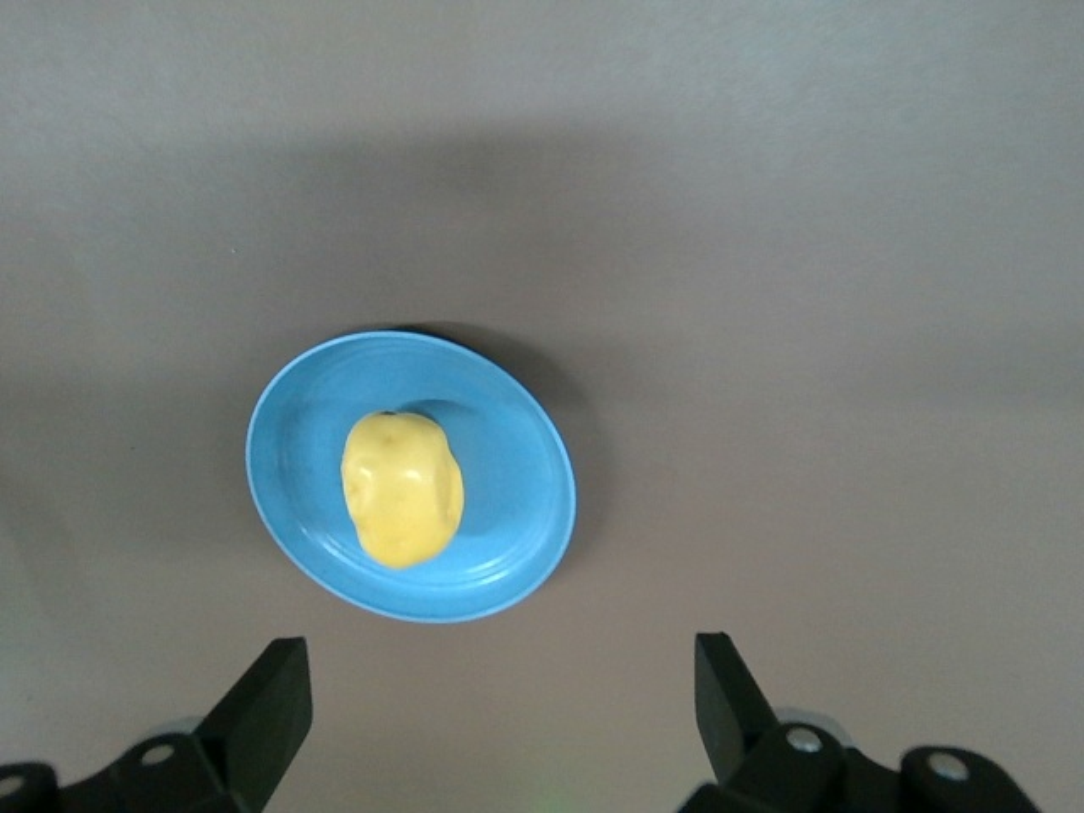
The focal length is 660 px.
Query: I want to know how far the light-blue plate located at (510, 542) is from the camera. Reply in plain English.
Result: Relative to the camera, the light-blue plate located at (510, 542) sits at a depth of 41.3 cm.
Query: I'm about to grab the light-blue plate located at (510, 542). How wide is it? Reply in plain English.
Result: The real width of the light-blue plate located at (510, 542) is roughly 20.0 cm.
